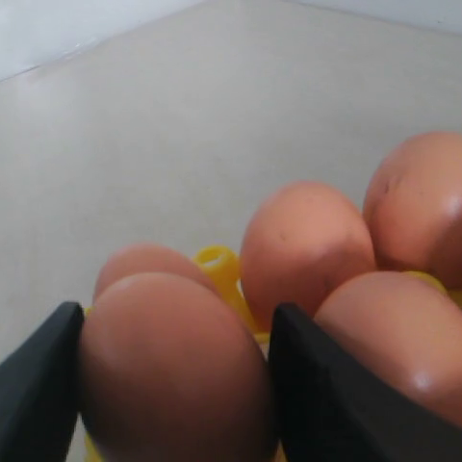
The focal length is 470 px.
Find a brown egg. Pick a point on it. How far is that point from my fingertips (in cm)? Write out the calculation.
Where the fingertips would meet: pixel (180, 337), depth ~ 12.0 cm
Brown egg: pixel (176, 385), depth ~ 8.7 cm
Forward = object depth - fingertip depth = 8.7 - 12.0 = -3.3 cm
Right of the fingertips ~ -0.1 cm
Down from the fingertips ~ 0.0 cm
Distance = sqrt(forward**2 + right**2 + down**2) = sqrt((-3.3)**2 + (-0.1)**2 + 0.0**2) = 3.3 cm
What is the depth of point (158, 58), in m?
0.57
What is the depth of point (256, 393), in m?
0.09
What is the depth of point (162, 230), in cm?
28.1
